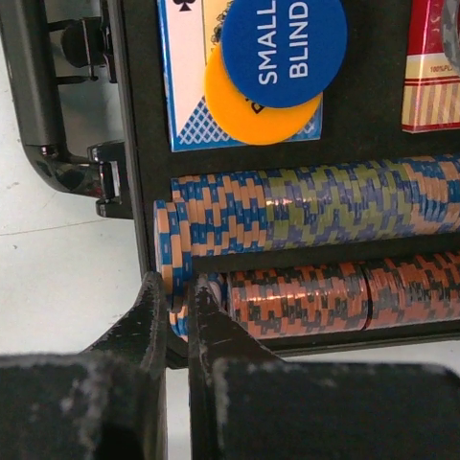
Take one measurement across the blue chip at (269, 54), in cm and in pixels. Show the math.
True size ~ 4.7 cm
Endpoints: (222, 54), (344, 54)
Size in the image = 344 - 222 = 122 px
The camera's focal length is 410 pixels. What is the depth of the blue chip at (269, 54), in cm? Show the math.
Distance = focal length * true size / size in the image = 410 * 4.7 / 122 = 15.8 cm
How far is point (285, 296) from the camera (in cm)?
20.1
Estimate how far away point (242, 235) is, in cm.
18.4
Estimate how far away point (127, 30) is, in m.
0.167
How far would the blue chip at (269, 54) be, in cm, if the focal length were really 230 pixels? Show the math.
Distance = focal length * true size / size in the image = 230 * 4.7 / 122 = 8.9 cm
